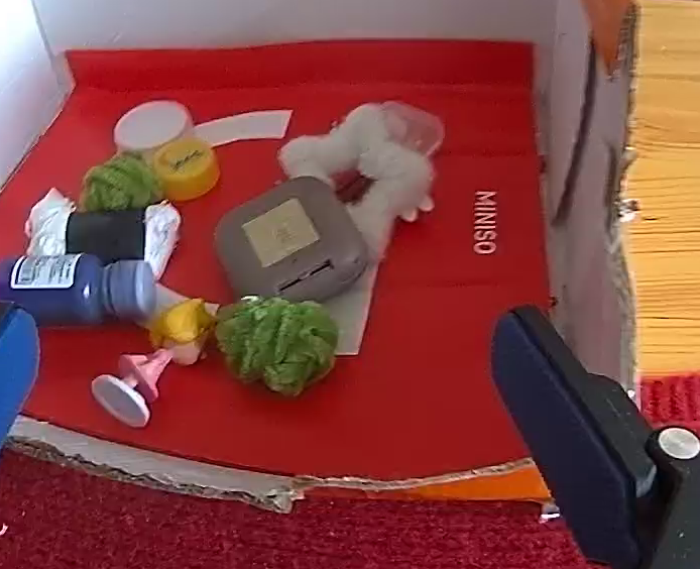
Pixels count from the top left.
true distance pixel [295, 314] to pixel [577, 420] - 117 mm
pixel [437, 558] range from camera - 167 mm
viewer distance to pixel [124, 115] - 308 mm
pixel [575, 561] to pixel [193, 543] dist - 111 mm
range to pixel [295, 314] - 192 mm
